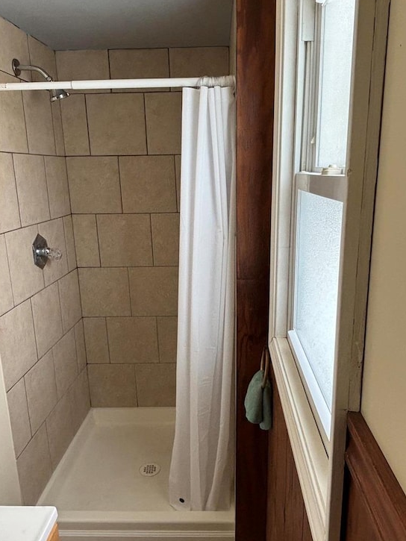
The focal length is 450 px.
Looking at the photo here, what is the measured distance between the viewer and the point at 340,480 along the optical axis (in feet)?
2.03

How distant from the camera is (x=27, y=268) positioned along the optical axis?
77.9 inches

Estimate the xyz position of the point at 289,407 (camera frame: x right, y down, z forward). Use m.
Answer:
(0.20, 0.32, 1.04)

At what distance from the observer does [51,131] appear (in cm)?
231

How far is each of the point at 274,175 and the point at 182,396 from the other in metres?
1.02

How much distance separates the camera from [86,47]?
235 cm

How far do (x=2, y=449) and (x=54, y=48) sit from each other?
194cm

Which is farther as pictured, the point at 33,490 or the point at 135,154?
the point at 135,154

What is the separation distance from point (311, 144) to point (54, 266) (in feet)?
5.04

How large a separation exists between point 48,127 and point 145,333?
1246 millimetres

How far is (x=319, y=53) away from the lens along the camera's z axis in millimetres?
1120

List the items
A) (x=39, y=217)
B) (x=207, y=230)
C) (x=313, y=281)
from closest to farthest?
(x=313, y=281)
(x=207, y=230)
(x=39, y=217)

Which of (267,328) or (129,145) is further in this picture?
(129,145)

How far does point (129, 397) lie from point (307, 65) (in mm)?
2204

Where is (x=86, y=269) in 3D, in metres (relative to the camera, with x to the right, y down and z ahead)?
(-0.68, 0.00, 2.62)

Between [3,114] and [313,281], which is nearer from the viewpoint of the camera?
[313,281]

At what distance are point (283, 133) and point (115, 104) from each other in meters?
1.45

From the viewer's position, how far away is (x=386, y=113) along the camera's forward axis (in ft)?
1.62

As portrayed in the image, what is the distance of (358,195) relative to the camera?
0.53 meters

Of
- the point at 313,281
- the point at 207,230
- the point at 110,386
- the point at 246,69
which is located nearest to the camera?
the point at 313,281

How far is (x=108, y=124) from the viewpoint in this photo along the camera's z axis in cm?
244

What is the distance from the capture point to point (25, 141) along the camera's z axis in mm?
2006

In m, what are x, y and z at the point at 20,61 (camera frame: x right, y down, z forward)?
(-0.80, -0.92, 2.01)
